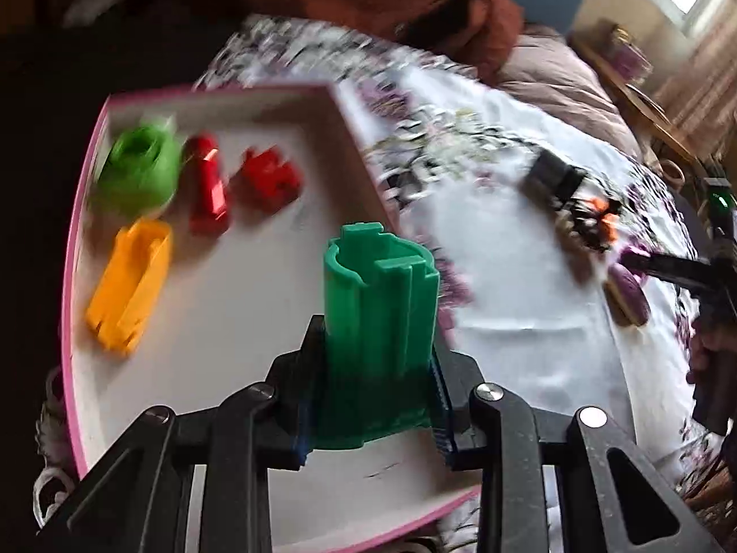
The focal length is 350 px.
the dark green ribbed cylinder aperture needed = 0.027 meters
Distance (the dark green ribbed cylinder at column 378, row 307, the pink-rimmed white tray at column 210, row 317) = 0.126 meters
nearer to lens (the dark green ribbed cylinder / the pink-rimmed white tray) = The dark green ribbed cylinder
